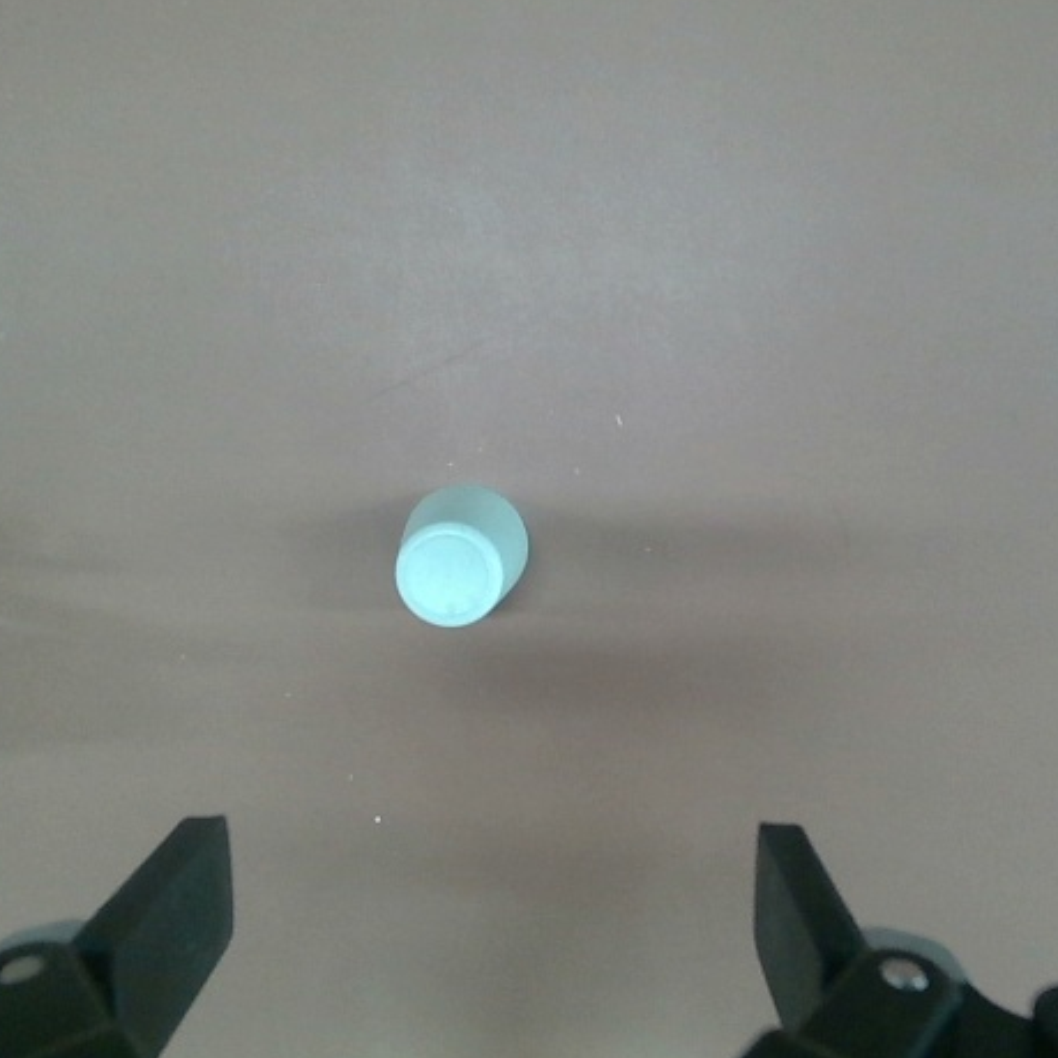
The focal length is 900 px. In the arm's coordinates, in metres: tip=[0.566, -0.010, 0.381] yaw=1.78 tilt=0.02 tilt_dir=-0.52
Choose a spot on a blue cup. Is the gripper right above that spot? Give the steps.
Blue cup: pixel (466, 540)
Where the gripper would land: (547, 533)
Error right in the picture ≈ -0.040 m
Error up in the picture ≈ 0.009 m
Picture right, in the arm's axes = (cos(yaw), sin(yaw)) = (cos(1.78), sin(1.78)) = (-0.208, 0.978)
Picture up, in the arm's axes = (-sin(yaw), cos(yaw)) = (-0.978, -0.208)
Move = error right · picture right + error up · picture up = -0.040 · (-0.208, 0.978) + 0.009 · (-0.978, -0.208) = (0.000, -0.041) m
Target = tip + move = (0.566, -0.010) + (0.000, -0.041) = (0.566, -0.051) m
Distance to move = √(0.000² + (-0.041)²) = 0.041 m
Lined up (within 0.02 m)? 0.041 ≥ 0.02, so no
